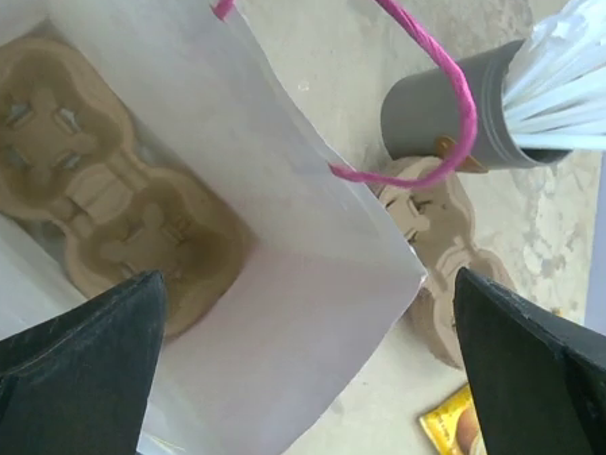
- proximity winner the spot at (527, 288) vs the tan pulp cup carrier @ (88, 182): The tan pulp cup carrier @ (88, 182)
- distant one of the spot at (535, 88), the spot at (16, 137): The spot at (535, 88)
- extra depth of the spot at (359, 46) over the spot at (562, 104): 9 centimeters
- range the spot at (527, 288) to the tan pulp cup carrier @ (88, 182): 51 centimeters
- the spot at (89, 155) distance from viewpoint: 37 centimeters
